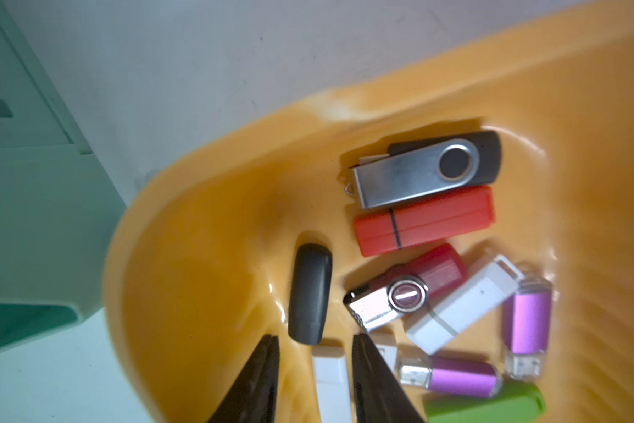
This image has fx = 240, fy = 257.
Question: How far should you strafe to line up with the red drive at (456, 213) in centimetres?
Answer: 5.6 cm right

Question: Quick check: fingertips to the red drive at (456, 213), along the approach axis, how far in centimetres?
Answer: 2.3 cm

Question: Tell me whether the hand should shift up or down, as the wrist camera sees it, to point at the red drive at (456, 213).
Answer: up

